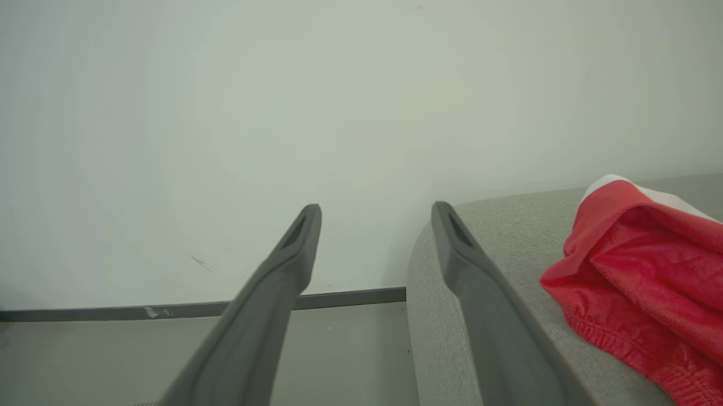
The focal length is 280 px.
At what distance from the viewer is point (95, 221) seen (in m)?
0.467

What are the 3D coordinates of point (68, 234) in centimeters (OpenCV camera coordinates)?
(-52.2, 1.8, 47.0)

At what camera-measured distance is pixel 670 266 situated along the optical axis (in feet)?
0.519

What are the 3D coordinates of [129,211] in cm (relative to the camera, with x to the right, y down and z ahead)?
(-40.4, -2.4, 46.9)

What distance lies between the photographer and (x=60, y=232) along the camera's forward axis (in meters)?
0.467

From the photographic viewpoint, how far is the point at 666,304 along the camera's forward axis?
147mm

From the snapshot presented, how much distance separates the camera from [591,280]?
7.33 inches

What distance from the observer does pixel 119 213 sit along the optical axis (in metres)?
0.467

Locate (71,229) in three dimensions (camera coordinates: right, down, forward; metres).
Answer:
(-0.513, 0.008, 0.467)

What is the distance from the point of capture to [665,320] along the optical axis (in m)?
0.145

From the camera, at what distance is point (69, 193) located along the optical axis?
44.5 cm

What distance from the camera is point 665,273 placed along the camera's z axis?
159 mm
